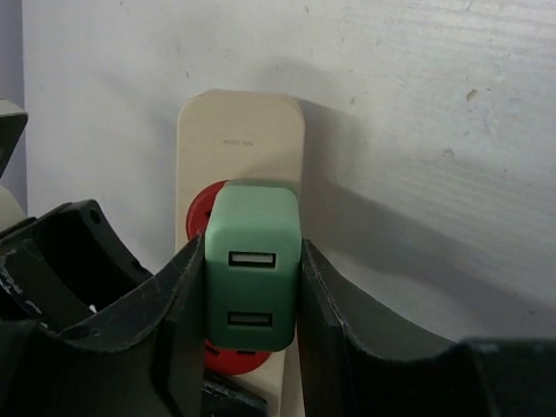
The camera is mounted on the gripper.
Of point (x=447, y=63) and point (x=109, y=40), the camera is farther from point (x=109, y=40).
The distance from the camera to point (x=492, y=109) is 13.2 cm.
Along the optical axis, point (x=131, y=143) is offset behind point (x=386, y=113) by 15.9 cm.
From the viewpoint of this photo, point (x=377, y=168) is 16.5 cm away.
Seen from the camera, point (x=433, y=103) lies at a depth of 14.5 cm.
